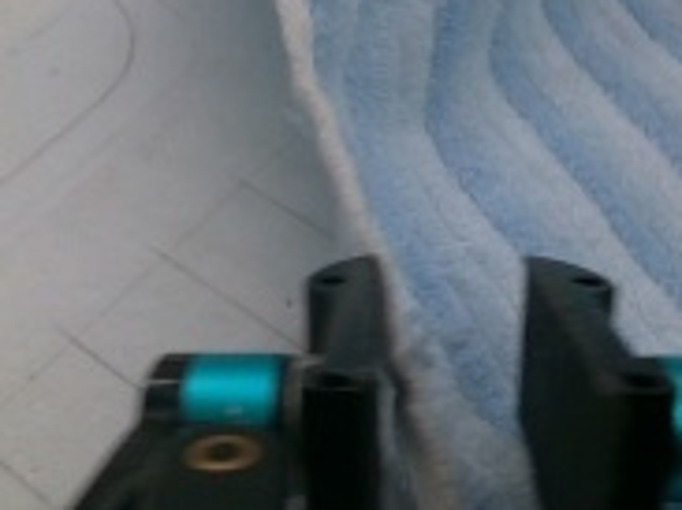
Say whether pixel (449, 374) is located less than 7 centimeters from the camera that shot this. Nope.
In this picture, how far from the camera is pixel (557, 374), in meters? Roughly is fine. 0.09 meters.
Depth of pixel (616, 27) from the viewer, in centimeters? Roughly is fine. 17 centimeters.
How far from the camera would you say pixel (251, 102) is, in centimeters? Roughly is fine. 16 centimeters.
